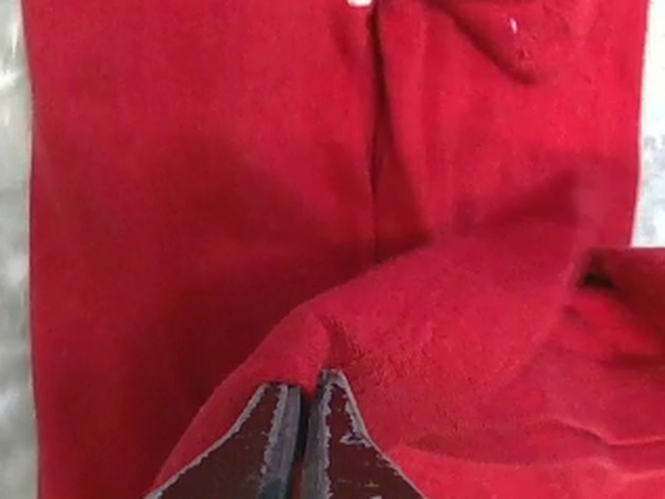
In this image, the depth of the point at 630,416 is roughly 0.21 m.
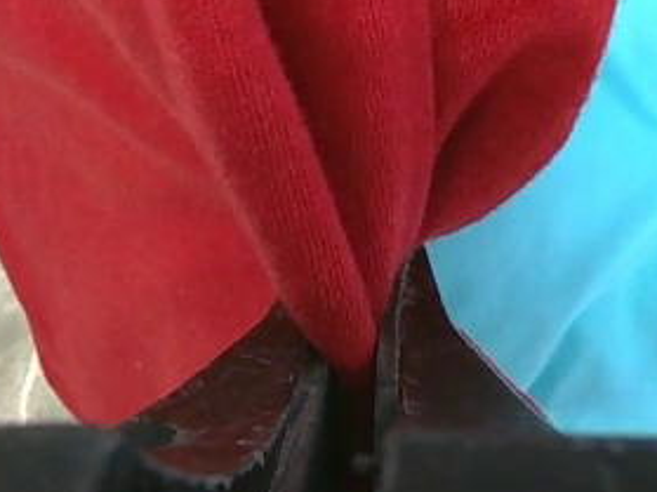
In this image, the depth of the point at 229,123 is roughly 0.10 m.
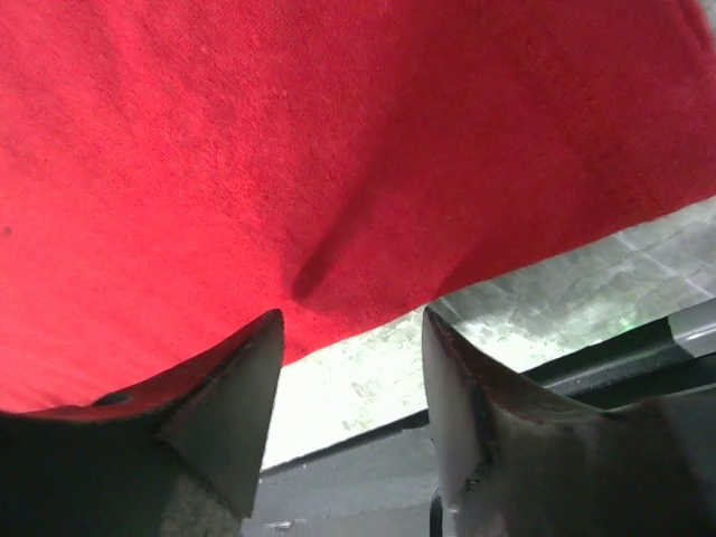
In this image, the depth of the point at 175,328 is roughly 0.20 m.
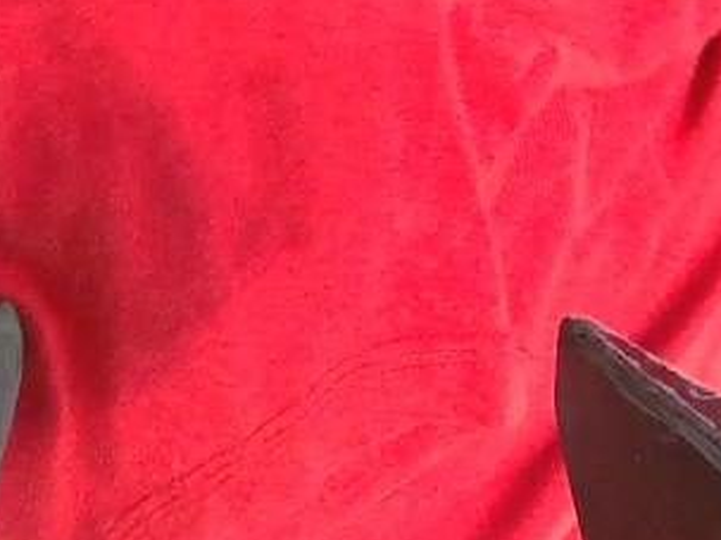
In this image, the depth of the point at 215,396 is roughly 0.18 m.
